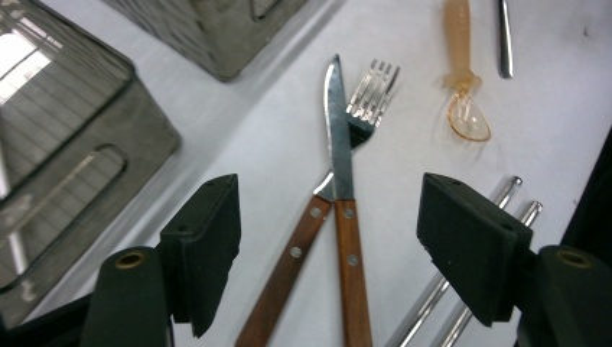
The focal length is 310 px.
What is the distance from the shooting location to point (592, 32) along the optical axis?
0.842 ft

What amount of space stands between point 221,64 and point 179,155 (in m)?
0.066

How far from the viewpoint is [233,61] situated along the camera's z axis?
21.0 cm

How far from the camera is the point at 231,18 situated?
179 mm

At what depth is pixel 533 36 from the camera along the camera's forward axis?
253mm

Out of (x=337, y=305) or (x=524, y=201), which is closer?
(x=337, y=305)

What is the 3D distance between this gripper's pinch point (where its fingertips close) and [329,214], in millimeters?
89

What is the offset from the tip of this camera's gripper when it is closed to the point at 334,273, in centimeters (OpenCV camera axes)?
(0.8, 5.3, 7.8)

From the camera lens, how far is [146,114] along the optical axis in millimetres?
161

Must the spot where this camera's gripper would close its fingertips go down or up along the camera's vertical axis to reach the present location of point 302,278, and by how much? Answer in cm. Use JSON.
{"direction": "down", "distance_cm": 5.5}

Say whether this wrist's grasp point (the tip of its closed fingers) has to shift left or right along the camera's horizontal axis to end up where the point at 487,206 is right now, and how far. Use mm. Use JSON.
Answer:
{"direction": "right", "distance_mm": 35}

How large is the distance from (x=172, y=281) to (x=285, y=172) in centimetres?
14.4

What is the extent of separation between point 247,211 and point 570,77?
0.877ft

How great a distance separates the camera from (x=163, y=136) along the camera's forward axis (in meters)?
0.186

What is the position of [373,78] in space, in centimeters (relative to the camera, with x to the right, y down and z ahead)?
(5.0, -7.1, 23.3)

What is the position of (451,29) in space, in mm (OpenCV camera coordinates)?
(112, -111, 239)

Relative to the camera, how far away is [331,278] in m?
0.190

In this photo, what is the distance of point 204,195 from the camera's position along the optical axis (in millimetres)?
86

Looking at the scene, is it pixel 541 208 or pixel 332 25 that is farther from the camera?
pixel 332 25

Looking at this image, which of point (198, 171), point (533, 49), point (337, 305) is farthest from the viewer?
point (533, 49)

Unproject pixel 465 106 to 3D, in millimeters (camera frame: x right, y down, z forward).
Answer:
(118, -50, 230)

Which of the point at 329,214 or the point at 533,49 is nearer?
the point at 329,214

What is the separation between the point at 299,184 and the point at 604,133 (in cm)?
22.8

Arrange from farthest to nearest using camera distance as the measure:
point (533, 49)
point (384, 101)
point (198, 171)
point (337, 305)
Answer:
point (533, 49) > point (384, 101) > point (198, 171) > point (337, 305)

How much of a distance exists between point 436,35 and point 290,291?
0.222 metres

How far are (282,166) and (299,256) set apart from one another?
0.060 meters

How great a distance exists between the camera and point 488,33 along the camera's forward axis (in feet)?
0.824
